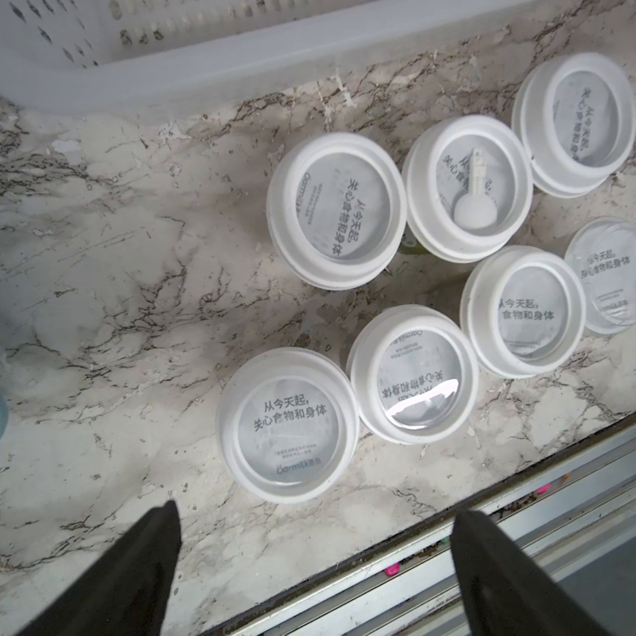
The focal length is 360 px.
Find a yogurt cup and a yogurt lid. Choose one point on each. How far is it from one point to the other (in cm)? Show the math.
Yogurt cup: at (335, 191), depth ≈ 16.9 cm
Yogurt lid: at (290, 407), depth ≈ 16.5 cm
Gap in the image plane ≈ 9.8 cm
Depth gap = 16.9 - 16.5 = 0.4 cm
Total distance = sqrt(gap in the image plane^2 + depth gap^2) = sqrt(9.8^2 + 0.4^2) = 9.8 cm
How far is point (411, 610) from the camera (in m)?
0.272
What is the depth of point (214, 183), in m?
0.230
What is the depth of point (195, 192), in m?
0.228
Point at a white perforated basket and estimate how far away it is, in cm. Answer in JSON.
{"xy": [60, 41], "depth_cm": 18.2}
